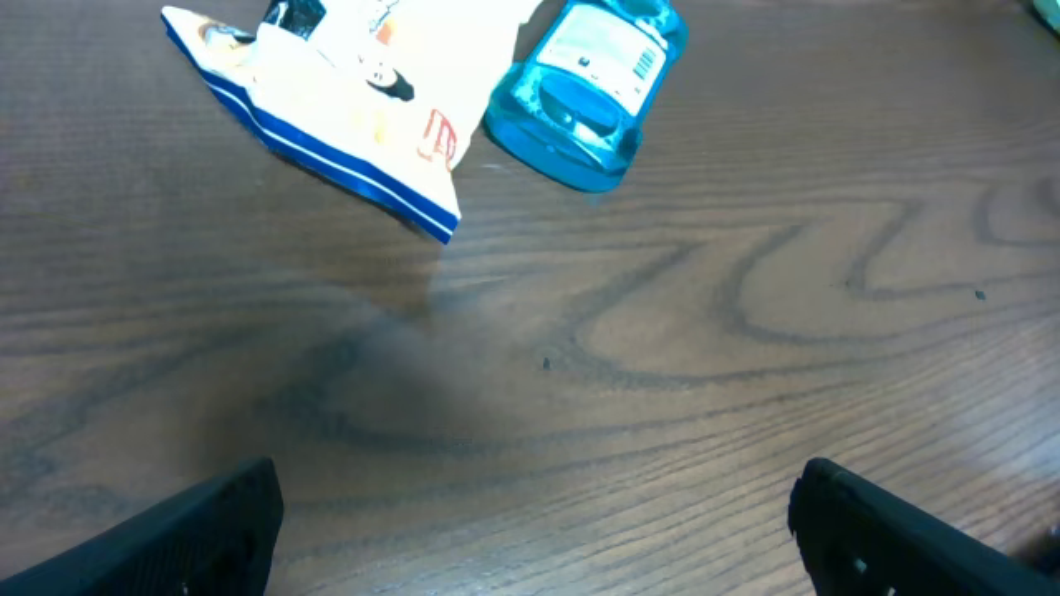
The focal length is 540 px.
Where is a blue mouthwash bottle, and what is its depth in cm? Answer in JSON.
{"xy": [572, 98], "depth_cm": 26.0}
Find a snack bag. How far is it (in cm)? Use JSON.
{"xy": [358, 81], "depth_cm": 20.4}
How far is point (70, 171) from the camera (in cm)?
20.9
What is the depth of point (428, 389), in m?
0.219
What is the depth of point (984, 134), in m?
0.420
